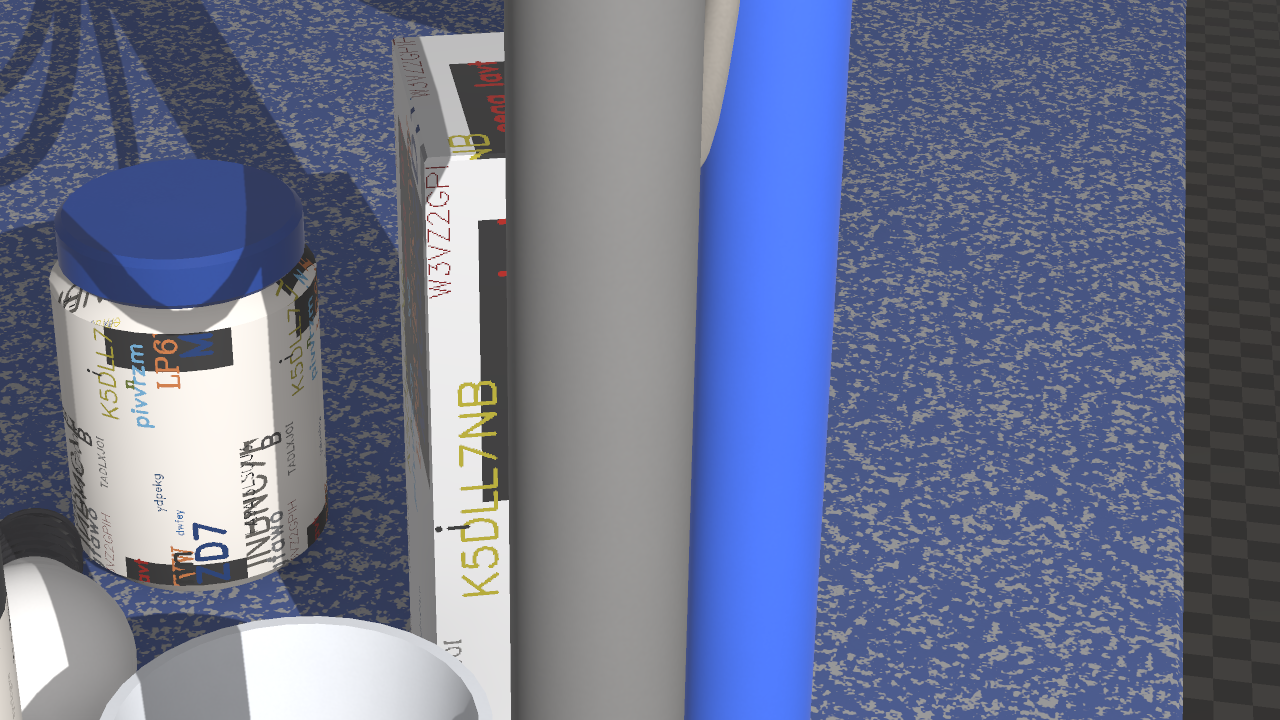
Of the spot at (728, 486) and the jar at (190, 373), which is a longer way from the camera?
From the camera's viewpoint, the farther of the spot at (728, 486) and the jar at (190, 373) is the jar at (190, 373).
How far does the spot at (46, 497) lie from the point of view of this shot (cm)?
The image puts the spot at (46, 497) at a depth of 79cm.
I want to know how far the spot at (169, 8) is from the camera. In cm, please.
The depth of the spot at (169, 8) is 115cm.
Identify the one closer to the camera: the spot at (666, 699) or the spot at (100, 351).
Of the spot at (666, 699) and the spot at (100, 351), the camera is closer to the spot at (666, 699).
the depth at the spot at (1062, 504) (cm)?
The z-distance from the camera to the spot at (1062, 504) is 80cm.
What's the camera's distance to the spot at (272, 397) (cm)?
In camera coordinates, the spot at (272, 397) has a depth of 73cm.
